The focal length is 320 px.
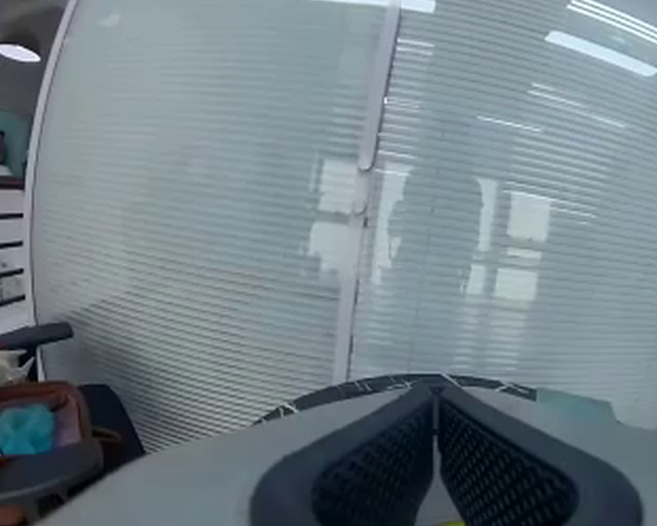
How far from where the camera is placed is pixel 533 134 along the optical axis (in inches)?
23.54

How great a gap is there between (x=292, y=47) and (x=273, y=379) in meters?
0.814

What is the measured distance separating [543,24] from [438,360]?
0.910 m

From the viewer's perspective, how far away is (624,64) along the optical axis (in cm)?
49.9

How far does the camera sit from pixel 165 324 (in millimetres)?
863

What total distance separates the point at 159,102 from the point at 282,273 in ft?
1.796

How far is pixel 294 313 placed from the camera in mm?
785

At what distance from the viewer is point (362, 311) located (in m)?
0.750

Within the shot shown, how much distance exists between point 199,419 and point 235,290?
1.370ft

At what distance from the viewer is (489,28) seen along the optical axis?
1.901 feet

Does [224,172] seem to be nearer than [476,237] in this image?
No

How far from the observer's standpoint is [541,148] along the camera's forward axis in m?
0.598

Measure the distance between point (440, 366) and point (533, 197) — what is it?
1.557 feet

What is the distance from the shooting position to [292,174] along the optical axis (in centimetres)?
73.2

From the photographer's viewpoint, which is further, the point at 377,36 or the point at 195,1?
the point at 195,1

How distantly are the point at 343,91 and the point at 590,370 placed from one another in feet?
3.187

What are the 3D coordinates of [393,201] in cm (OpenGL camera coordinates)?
(14.3, 13.8, -69.5)

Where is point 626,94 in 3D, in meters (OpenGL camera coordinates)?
(0.747, 0.446, -0.514)

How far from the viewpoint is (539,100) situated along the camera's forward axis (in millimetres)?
580

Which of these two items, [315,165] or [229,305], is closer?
[315,165]

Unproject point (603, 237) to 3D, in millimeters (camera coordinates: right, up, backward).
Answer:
(672, 52, -593)
